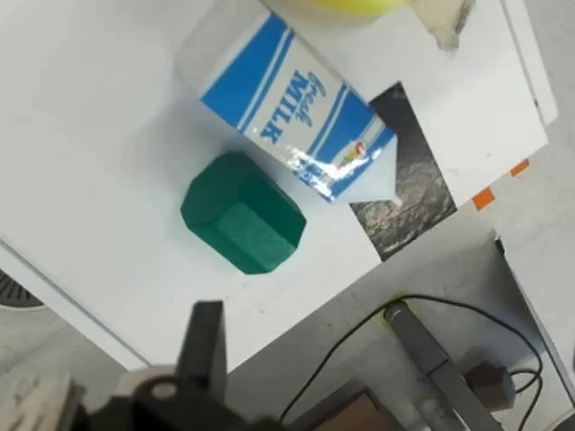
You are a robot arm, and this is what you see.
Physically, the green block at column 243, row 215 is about 5cm in length.
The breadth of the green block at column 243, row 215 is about 4cm.
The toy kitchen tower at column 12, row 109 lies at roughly 25cm from the camera.
